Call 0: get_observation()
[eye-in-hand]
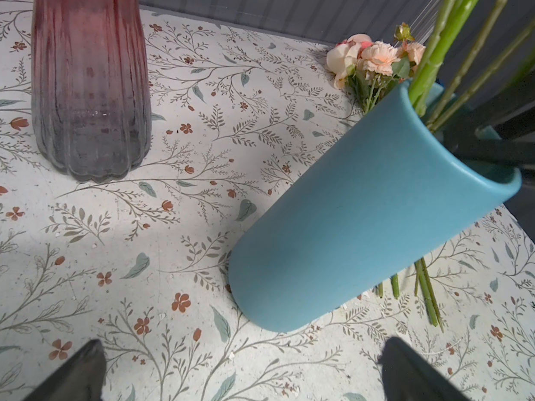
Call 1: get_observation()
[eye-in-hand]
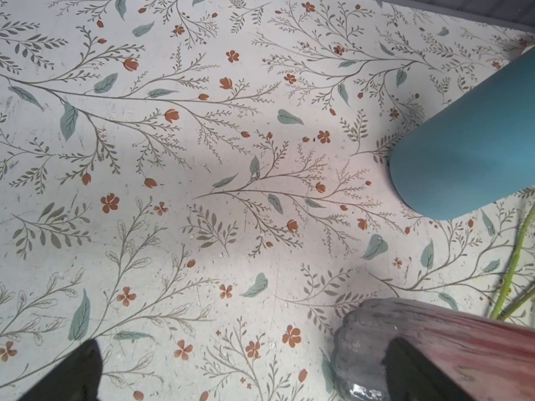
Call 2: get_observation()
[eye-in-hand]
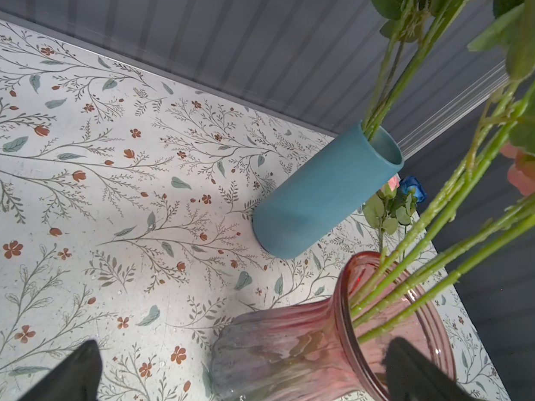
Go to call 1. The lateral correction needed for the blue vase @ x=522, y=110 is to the right.
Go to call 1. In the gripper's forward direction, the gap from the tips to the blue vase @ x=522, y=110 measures 6in.
